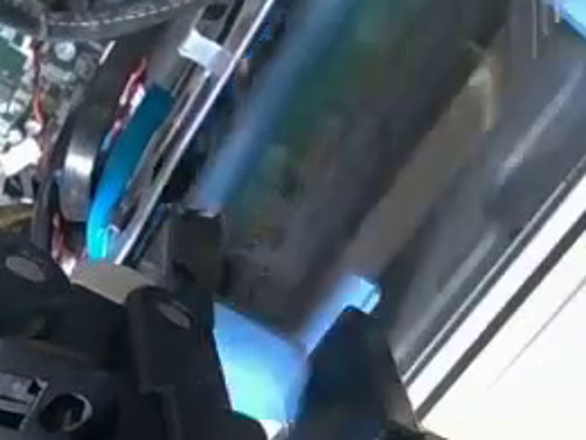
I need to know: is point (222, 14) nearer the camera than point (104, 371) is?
Nope

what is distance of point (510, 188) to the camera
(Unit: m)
0.213

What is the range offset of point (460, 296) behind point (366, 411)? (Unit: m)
0.074

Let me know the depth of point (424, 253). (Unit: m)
0.226

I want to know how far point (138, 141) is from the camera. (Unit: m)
0.226

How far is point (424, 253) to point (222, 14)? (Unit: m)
0.076

